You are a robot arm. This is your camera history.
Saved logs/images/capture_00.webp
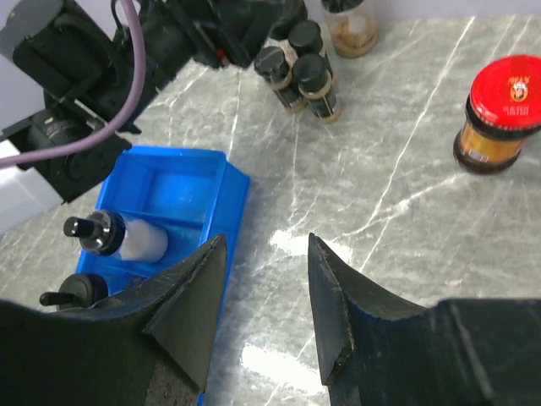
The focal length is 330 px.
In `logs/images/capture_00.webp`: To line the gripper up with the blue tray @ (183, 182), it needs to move 14.7cm left.
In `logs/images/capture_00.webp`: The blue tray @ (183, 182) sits 53.2cm from the camera.
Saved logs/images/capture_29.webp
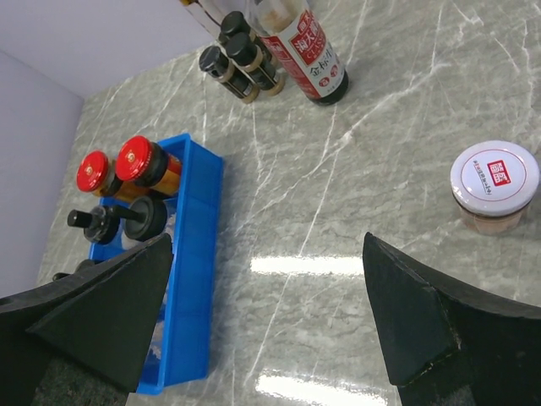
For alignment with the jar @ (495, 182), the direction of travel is right.
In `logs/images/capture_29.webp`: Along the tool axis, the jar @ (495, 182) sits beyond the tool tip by 10.0cm.
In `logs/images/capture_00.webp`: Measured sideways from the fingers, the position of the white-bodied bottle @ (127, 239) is 19.3cm left.
